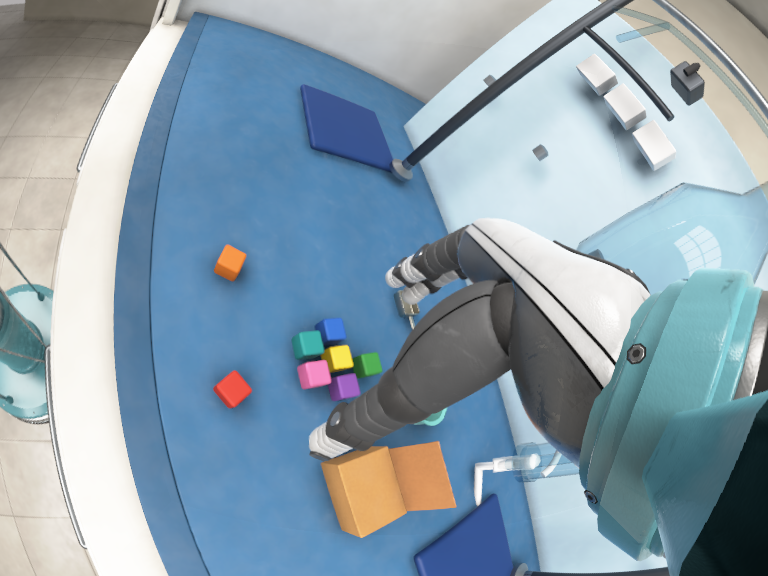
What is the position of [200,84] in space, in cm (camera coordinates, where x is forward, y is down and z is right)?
(57.8, -50.9, -45.9)

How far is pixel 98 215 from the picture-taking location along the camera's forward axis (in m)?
0.39

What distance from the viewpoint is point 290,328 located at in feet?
1.70

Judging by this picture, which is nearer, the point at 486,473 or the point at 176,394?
the point at 176,394

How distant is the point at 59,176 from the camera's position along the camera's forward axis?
884 millimetres

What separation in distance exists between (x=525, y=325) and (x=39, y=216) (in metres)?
1.79

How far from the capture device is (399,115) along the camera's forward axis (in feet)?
3.82

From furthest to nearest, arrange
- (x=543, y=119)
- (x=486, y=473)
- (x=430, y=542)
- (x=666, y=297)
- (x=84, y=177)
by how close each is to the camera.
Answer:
1. (x=543, y=119)
2. (x=486, y=473)
3. (x=430, y=542)
4. (x=84, y=177)
5. (x=666, y=297)

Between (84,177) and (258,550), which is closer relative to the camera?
(258,550)

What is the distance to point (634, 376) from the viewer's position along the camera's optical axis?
0.130 feet

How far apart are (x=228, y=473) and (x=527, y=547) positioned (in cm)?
88.3

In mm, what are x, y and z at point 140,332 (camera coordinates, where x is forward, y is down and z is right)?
(353, 64, -348)

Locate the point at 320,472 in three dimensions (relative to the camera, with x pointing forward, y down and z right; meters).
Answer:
(0.441, 0.298, -0.102)

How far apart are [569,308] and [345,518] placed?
0.50 metres

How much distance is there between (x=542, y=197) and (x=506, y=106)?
32.3 centimetres

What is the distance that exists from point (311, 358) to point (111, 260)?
1.301 feet

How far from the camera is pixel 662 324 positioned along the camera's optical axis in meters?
0.04

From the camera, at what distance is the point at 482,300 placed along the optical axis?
0.273 feet

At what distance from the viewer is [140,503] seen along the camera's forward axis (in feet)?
0.92

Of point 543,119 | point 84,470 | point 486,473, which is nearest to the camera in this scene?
point 84,470

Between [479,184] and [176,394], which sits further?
[479,184]

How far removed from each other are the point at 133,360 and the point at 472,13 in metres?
1.59

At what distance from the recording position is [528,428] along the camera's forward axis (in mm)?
762
